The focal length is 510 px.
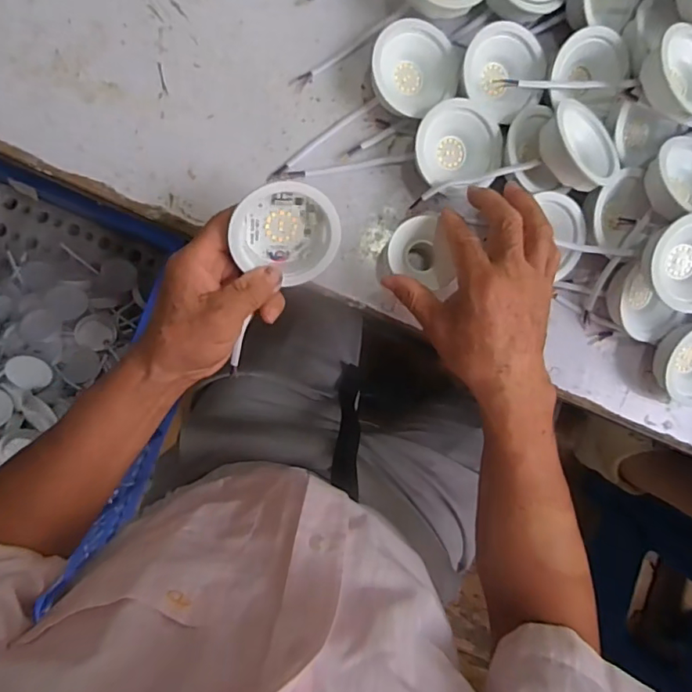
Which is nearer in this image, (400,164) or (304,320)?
(400,164)

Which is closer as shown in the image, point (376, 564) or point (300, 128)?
point (376, 564)

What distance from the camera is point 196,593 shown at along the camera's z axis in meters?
0.279

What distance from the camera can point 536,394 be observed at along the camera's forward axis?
13.58 inches

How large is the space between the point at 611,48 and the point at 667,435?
0.322 m

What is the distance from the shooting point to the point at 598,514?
103.1 centimetres

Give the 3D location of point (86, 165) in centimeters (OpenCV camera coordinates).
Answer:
(-21.2, -14.7, 41.6)

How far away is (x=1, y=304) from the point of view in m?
1.028

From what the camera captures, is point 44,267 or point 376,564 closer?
point 376,564

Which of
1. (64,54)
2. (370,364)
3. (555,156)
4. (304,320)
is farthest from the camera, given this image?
(370,364)

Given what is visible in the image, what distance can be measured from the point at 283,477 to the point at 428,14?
1.228 feet

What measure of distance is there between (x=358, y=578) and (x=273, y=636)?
0.073 metres

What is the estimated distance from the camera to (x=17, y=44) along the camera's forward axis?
41.1cm

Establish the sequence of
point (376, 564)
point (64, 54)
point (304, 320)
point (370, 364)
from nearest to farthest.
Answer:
point (376, 564), point (64, 54), point (304, 320), point (370, 364)

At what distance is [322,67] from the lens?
421 mm

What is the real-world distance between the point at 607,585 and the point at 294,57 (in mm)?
1089

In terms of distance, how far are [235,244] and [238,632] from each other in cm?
22.4

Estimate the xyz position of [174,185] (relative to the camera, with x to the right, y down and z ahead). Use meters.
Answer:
(-0.142, -0.134, 0.424)

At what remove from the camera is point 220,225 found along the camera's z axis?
33.2 cm

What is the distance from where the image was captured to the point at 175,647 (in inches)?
9.59

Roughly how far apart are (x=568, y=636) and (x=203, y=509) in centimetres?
27.0

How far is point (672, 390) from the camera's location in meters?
0.414

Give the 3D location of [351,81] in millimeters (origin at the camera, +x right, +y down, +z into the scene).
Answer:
(4, -220, 423)
